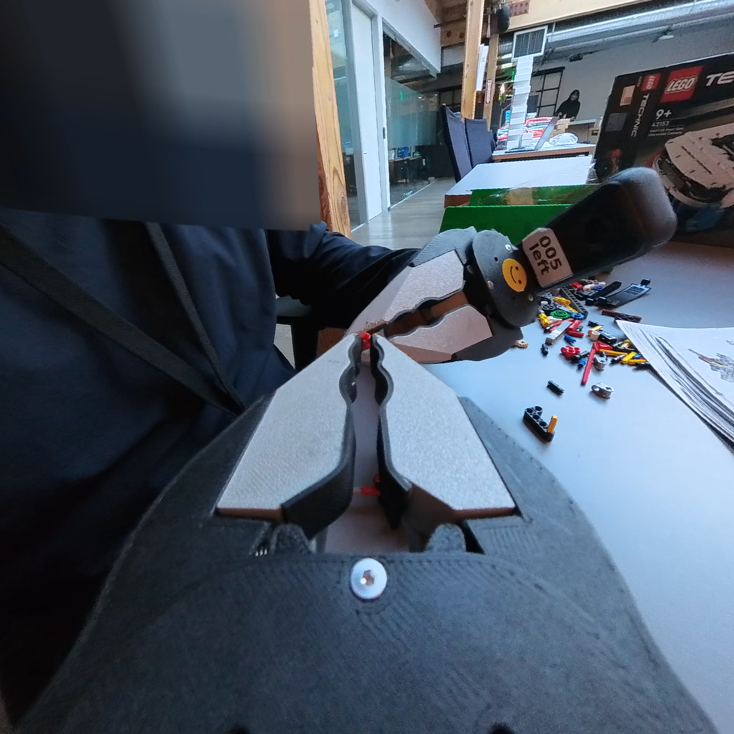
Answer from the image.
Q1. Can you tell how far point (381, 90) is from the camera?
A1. 435.2 cm

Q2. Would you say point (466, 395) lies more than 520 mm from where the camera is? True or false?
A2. false

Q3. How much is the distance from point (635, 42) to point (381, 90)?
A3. 434.4 cm

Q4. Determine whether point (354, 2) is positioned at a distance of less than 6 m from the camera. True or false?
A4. true

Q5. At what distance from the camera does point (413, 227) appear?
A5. 401.1 cm

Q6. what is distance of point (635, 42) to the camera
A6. 493.9 cm

